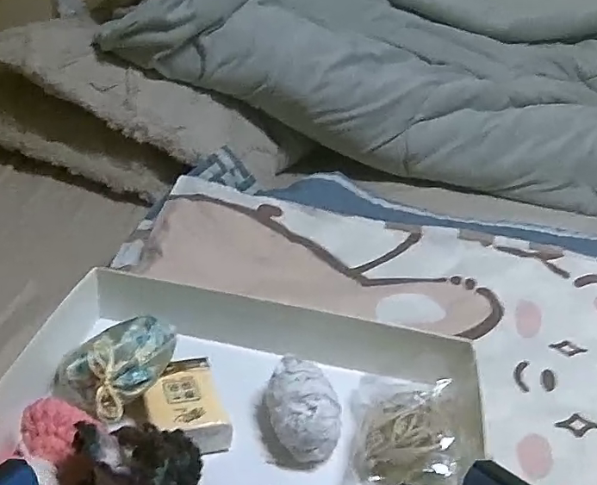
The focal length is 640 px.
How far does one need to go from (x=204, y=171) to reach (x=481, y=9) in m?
0.648

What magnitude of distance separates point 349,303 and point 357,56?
38.2 cm

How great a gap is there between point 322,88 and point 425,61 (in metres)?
0.210

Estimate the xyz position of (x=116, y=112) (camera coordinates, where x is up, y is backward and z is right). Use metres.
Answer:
(0.158, -0.740, -0.213)

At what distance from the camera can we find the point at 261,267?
0.629 meters

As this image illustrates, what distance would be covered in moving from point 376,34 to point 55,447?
751mm

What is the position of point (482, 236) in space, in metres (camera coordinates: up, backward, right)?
(0.009, -0.679, 0.199)

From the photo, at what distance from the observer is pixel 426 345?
499mm

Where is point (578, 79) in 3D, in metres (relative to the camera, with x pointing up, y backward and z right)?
(0.288, -1.016, 0.481)

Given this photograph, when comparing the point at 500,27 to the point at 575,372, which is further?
the point at 500,27

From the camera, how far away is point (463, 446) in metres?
0.412

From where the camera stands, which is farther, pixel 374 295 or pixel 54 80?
pixel 54 80

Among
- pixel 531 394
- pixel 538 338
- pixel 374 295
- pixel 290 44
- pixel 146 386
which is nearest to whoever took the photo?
pixel 146 386

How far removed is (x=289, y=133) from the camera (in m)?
0.864

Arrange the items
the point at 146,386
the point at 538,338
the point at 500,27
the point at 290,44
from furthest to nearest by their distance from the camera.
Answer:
the point at 500,27
the point at 290,44
the point at 538,338
the point at 146,386

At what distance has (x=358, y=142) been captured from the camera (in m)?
0.826

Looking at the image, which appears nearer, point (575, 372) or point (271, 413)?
point (271, 413)

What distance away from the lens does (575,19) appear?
3.531 feet

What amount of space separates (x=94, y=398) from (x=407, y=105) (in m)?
0.572

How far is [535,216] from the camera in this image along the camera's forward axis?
806mm

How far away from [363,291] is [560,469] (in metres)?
0.258

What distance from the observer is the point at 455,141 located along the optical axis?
2.727 ft

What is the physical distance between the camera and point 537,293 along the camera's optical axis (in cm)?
61.5
